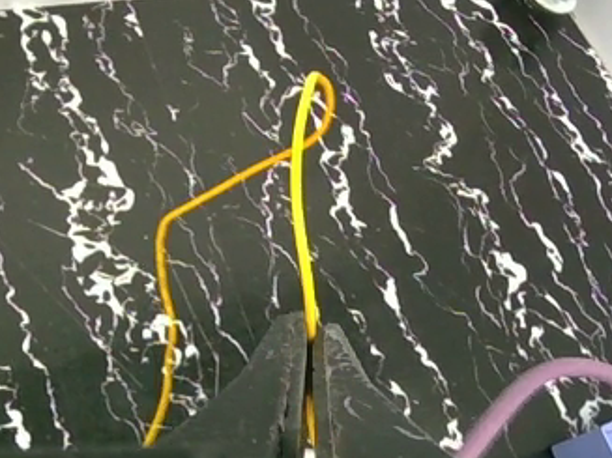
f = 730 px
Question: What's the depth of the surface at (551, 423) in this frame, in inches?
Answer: Depth: 23 inches.

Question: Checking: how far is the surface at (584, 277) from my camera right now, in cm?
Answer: 68 centimetres.

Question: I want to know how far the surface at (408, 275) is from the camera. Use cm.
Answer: Around 62 centimetres.

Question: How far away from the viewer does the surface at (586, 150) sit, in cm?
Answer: The surface at (586, 150) sits about 76 centimetres away.

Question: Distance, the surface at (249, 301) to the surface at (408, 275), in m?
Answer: The distance is about 0.14 metres.

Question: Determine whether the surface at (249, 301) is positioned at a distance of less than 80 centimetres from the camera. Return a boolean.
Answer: true

